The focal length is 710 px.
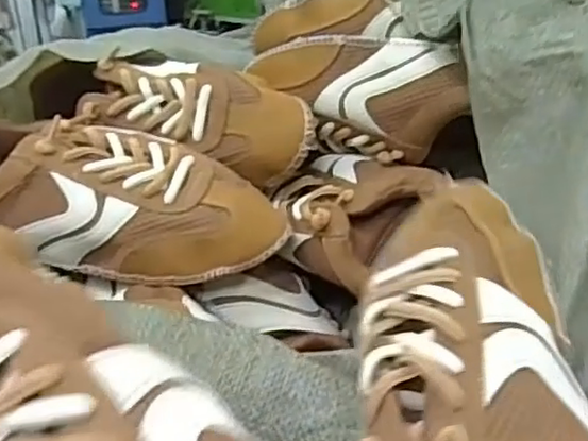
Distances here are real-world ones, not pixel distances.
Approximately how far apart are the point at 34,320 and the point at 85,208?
232 mm

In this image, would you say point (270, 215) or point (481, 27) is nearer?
point (481, 27)

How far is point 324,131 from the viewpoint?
494 mm

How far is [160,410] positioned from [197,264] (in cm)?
22.5

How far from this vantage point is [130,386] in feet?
0.681

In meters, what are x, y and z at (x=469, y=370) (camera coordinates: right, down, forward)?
(0.060, 0.051, 0.238)

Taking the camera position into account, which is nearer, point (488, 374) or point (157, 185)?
point (488, 374)

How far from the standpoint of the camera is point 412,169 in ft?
1.483

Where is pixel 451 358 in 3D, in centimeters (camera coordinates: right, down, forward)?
(5.5, 4.8, 24.2)

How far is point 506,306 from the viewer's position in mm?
257

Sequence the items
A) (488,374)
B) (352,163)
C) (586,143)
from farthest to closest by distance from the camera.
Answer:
(352,163) → (586,143) → (488,374)

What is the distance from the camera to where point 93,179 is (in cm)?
43.7

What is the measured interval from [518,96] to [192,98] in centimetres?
21.5

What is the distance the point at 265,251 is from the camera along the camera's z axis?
0.434 metres

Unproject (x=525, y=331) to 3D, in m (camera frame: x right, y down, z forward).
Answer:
(0.084, 0.040, 0.249)

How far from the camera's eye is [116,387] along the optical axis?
8.11 inches

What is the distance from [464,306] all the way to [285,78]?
0.278 m

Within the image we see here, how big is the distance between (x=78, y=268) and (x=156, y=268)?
0.054 metres

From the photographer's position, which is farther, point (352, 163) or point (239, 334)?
point (352, 163)

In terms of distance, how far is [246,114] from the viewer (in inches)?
18.45

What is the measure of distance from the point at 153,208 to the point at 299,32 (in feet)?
0.606

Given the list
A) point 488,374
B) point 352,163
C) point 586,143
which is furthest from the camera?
point 352,163

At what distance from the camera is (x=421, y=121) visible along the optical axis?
0.446 meters
